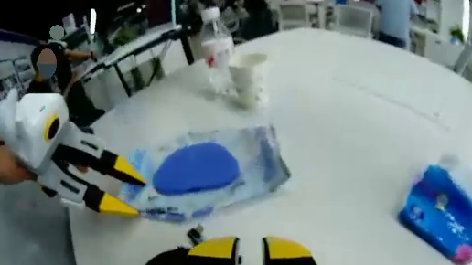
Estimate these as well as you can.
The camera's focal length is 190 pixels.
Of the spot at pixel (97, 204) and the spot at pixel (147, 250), the spot at pixel (97, 204) is higher.
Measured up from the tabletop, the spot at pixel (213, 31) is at 13.3 cm.
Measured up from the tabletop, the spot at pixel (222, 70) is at 5.6 cm.
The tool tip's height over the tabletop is 4.8 cm.
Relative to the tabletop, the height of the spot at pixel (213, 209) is 0.0 cm.
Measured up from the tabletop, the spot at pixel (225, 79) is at 3.6 cm.
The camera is 17.7 cm above the tabletop.
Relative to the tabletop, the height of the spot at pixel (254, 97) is 2.3 cm.
